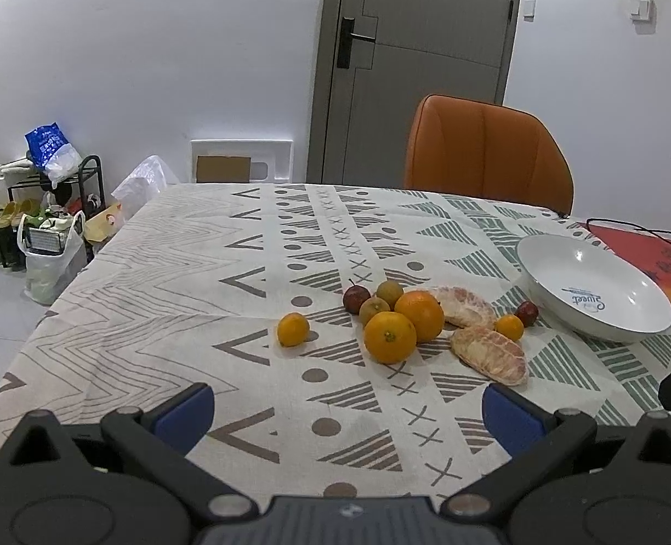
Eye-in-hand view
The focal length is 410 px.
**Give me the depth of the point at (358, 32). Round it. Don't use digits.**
Five feet

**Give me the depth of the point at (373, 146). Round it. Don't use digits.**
Six feet

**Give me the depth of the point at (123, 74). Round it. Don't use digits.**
Five feet

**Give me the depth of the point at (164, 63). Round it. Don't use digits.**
Five feet

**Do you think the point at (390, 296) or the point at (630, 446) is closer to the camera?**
The point at (630, 446)

